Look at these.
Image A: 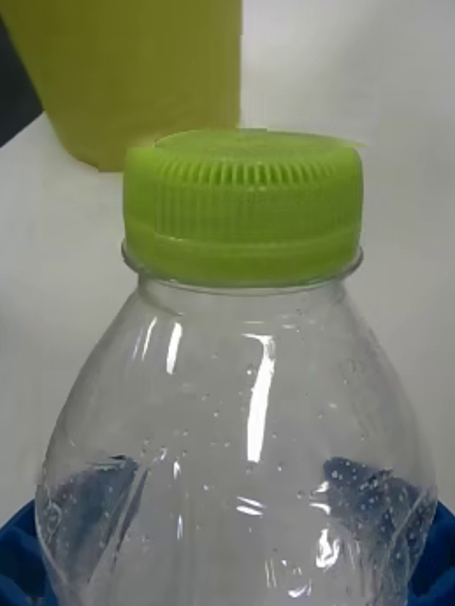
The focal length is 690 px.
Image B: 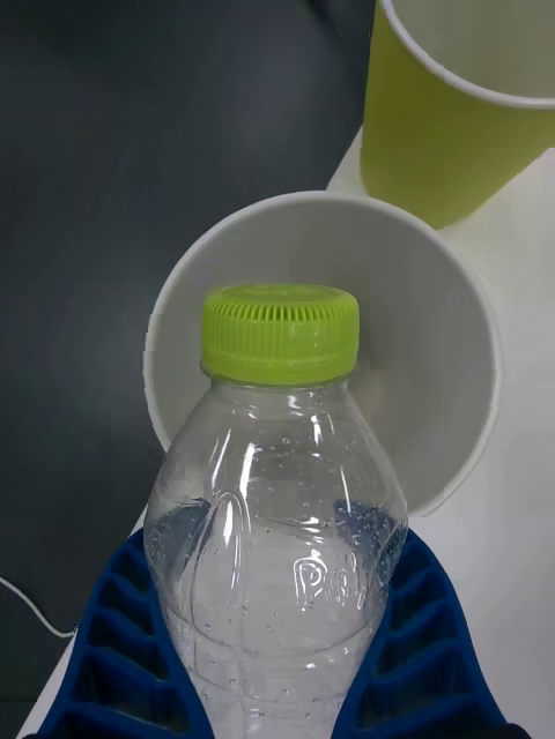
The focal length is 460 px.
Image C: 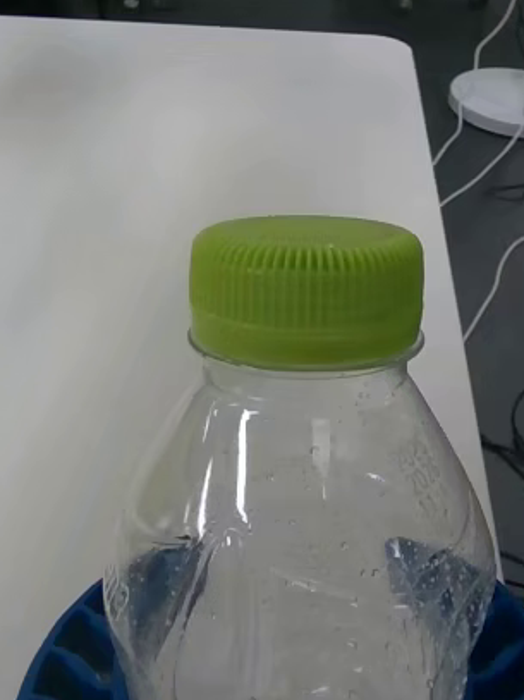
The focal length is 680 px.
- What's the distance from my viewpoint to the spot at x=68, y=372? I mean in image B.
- That's 121.9 centimeters.
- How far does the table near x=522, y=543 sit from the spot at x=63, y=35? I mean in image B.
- ~161.0 centimeters
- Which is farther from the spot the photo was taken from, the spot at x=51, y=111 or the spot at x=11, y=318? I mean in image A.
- Probably the spot at x=51, y=111.
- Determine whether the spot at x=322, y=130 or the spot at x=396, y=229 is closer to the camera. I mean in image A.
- The nearer one is the spot at x=396, y=229.
